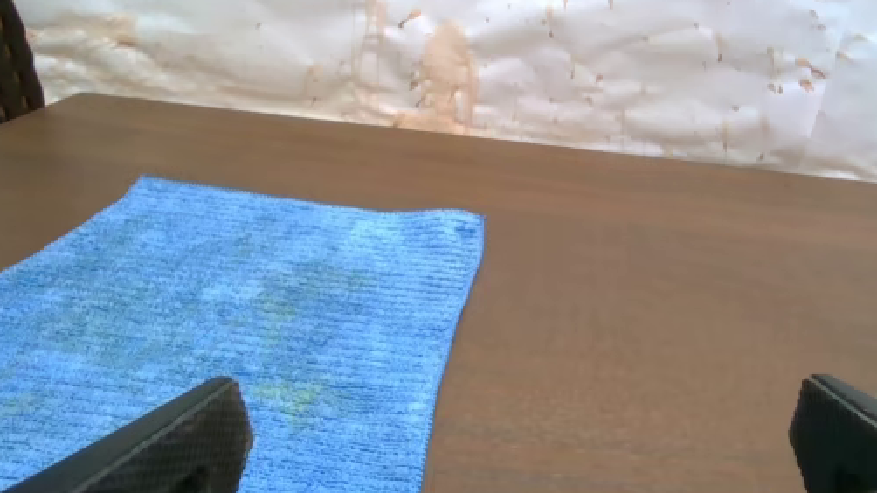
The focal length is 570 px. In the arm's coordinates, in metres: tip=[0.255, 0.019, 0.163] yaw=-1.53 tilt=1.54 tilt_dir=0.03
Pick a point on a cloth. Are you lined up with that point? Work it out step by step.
Cloth: at (283, 294)
Going straight down, the gripper lands: below the picture
Gap right in the picture ≈ -0.144 m
Gap up in the picture ≈ 0.219 m
Picture right, in the arm's axes = (cos(yaw), sin(yaw)) = (cos(-1.53), sin(-1.53)) = (0.041, -0.999)
Picture up, in the arm's axes = (-sin(yaw), cos(yaw)) = (0.999, 0.041)
Move = gap right * picture right + gap up * picture up = -0.144 * (0.041, -0.999) + 0.219 * (0.999, 0.041) = (0.213, 0.153) m
Goal = tip + move = (0.255, 0.019) + (0.213, 0.153) = (0.468, 0.172) m
Distance to move = sqrt(0.213^2 + 0.153^2) = 0.262 m
Lined up (within 0.02 m)? 0.262 >= 0.02, so no
